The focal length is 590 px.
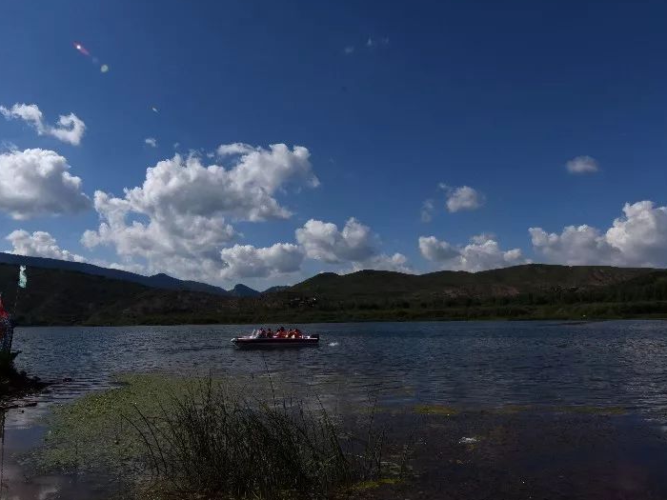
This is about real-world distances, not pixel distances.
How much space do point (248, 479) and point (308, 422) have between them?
21.5ft

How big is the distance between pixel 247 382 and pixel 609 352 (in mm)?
27250

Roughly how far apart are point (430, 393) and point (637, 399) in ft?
22.5

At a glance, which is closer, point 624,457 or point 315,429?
point 624,457

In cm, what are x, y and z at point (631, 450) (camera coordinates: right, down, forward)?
(636, 434, 1327)

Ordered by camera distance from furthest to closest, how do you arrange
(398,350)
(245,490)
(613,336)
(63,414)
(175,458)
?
1. (613,336)
2. (398,350)
3. (63,414)
4. (175,458)
5. (245,490)

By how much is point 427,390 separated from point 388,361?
1526 cm

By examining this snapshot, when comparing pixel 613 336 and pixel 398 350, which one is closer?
pixel 398 350

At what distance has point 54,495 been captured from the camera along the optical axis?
369 inches

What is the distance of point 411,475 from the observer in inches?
434

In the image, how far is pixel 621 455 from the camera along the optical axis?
41.7 feet

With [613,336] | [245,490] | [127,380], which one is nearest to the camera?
[245,490]

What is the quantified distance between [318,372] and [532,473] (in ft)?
70.2

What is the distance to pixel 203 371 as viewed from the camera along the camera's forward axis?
3316 cm

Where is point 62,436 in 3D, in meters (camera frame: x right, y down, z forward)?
(-6.85, 4.73, 14.22)

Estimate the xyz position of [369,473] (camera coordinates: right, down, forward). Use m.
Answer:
(0.62, 4.16, 10.93)

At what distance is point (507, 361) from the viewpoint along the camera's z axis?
120 ft

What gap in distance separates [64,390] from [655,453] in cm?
2153

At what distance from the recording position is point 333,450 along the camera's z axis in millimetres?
11266

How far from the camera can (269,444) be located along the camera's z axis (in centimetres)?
1003

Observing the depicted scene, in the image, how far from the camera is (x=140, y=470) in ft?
36.2

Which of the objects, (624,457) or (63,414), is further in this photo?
(63,414)

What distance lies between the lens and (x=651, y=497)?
9918 millimetres
